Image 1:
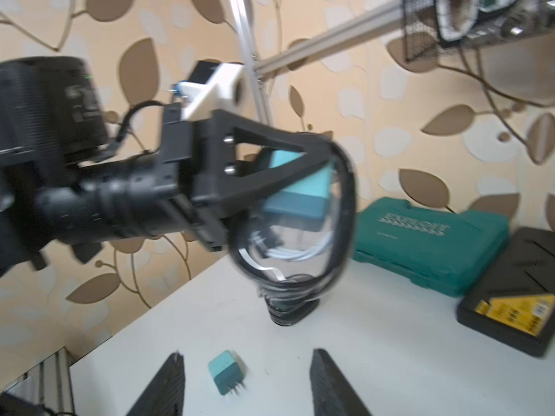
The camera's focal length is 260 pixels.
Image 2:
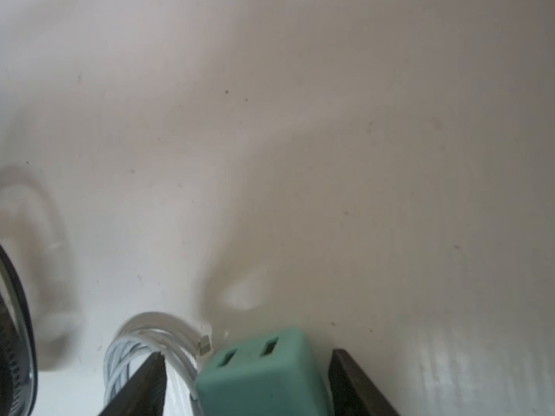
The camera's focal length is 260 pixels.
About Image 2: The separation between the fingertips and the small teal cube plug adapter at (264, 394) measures 0.8 in.
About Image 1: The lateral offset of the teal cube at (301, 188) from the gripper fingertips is 1.4 in to the right.
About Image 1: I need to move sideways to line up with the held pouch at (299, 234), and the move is 1.4 in to the right.
